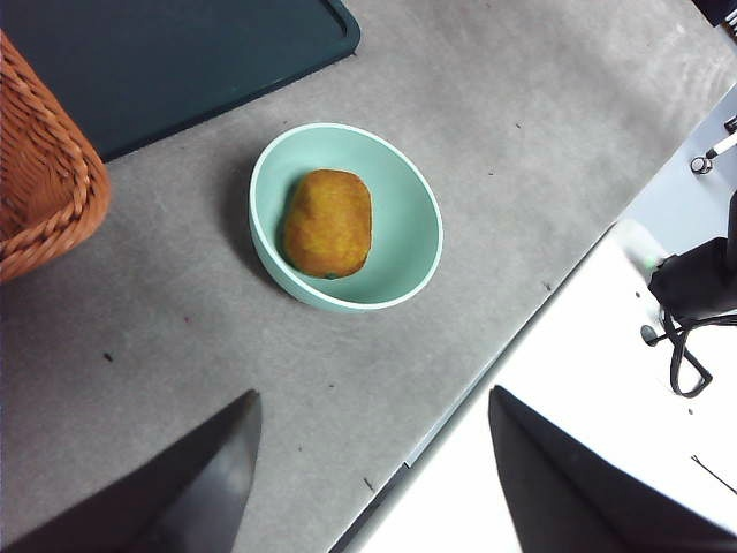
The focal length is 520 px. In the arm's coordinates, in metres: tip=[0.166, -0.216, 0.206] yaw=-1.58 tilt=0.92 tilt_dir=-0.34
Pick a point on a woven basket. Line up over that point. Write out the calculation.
Woven basket: at (54, 183)
Spot straight below the gripper: (242, 490)
Error right in the image ≈ -0.111 m
Error up in the image ≈ 0.122 m
Image right, in the arm's axes = (cos(yaw), sin(yaw)) = (cos(-1.58), sin(-1.58)) = (-0.009, -1.000)
Image up, in the arm's axes = (-sin(yaw), cos(yaw)) = (1.000, -0.009)
Move = error right · image right + error up · image up = -0.111 · (-0.009, -1.000) + 0.122 · (1.000, -0.009) = (0.123, 0.110) m
Target = tip + move = (0.166, -0.216) + (0.123, 0.110) = (0.289, -0.106) m
Length of the move = √(0.123² + 0.110²) = 0.165 m
Lined up before the move (within 0.02 m)? 0.165 ≥ 0.02, so no
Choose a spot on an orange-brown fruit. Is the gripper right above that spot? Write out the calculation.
Orange-brown fruit: at (328, 218)
Spot straight below the gripper: (242, 490)
Error right in the image ≈ 0.023 m
Error up in the image ≈ 0.142 m
Image right, in the arm's axes = (cos(yaw), sin(yaw)) = (cos(-1.58), sin(-1.58)) = (-0.009, -1.000)
Image up, in the arm's axes = (-sin(yaw), cos(yaw)) = (1.000, -0.009)
Move = error right · image right + error up · image up = 0.023 · (-0.009, -1.000) + 0.142 · (1.000, -0.009) = (0.142, -0.024) m
Target = tip + move = (0.166, -0.216) + (0.142, -0.024) = (0.308, -0.240) m
Length of the move = √(0.142² + (-0.024)²) = 0.144 m
Lined up (within 0.02 m)? 0.144 ≥ 0.02, so no
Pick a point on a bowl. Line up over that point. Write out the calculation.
Bowl: at (403, 259)
Spot straight below the gripper: (242, 490)
Error right in the image ≈ 0.081 m
Error up in the image ≈ 0.139 m
Image right, in the arm's axes = (cos(yaw), sin(yaw)) = (cos(-1.58), sin(-1.58)) = (-0.009, -1.000)
Image up, in the arm's axes = (-sin(yaw), cos(yaw)) = (1.000, -0.009)
Move = error right · image right + error up · image up = 0.081 · (-0.009, -1.000) + 0.139 · (1.000, -0.009) = (0.138, -0.082) m
Target = tip + move = (0.166, -0.216) + (0.138, -0.082) = (0.304, -0.298) m
Length of the move = √(0.138² + (-0.082)²) = 0.161 m
Lined up before the move (within 0.02 m)? 0.161 ≥ 0.02, so no
